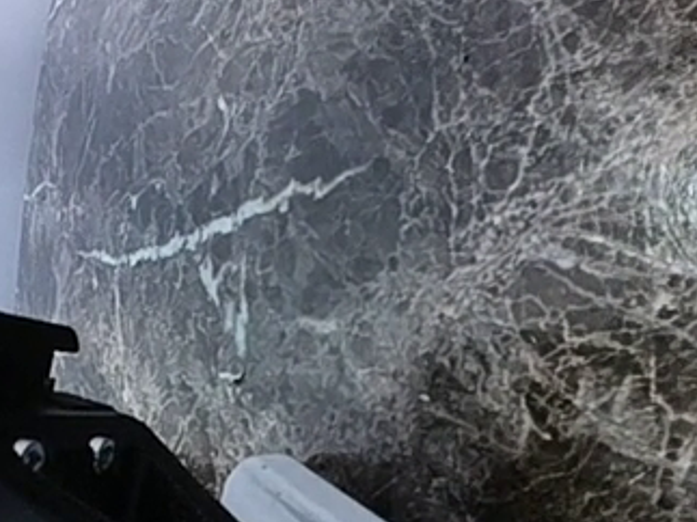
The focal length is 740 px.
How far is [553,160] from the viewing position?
0.11 meters

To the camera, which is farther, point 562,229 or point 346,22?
point 346,22

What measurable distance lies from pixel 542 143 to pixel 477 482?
57 mm

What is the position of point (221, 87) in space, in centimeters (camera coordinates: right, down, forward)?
(-4.0, -5.6, 23.1)

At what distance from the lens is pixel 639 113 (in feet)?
0.33

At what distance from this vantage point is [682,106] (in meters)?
0.09

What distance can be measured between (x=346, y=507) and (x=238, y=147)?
0.384 ft

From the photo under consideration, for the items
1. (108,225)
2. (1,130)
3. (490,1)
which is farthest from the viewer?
(1,130)

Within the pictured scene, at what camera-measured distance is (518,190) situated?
4.72 inches

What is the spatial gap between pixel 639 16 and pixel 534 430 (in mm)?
65

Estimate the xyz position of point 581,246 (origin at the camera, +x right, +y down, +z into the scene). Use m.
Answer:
(0.035, -0.003, 0.107)

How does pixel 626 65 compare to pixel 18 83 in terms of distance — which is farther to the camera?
pixel 18 83

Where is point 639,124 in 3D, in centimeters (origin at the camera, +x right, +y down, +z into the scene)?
(4.2, -2.0, 10.0)

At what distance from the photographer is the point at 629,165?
101 millimetres

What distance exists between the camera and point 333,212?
168 millimetres

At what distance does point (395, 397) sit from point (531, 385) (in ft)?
0.12

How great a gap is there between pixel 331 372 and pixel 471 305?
4.7 cm

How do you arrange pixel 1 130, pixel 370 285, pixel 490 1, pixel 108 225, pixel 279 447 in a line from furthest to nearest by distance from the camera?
1. pixel 1 130
2. pixel 108 225
3. pixel 279 447
4. pixel 370 285
5. pixel 490 1

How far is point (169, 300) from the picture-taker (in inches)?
10.13

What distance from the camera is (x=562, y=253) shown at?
0.11m

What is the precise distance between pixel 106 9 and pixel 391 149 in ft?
1.00

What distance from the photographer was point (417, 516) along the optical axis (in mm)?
133

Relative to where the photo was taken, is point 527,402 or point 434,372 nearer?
point 527,402
